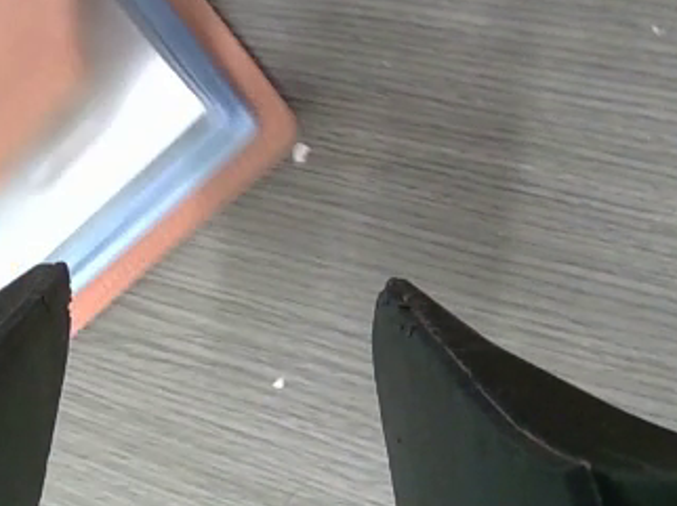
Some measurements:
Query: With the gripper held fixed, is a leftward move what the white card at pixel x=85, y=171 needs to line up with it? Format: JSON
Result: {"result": false}
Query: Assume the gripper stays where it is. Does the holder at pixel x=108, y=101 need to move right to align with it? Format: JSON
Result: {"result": true}
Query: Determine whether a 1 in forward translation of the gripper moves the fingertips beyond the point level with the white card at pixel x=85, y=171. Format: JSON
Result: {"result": false}
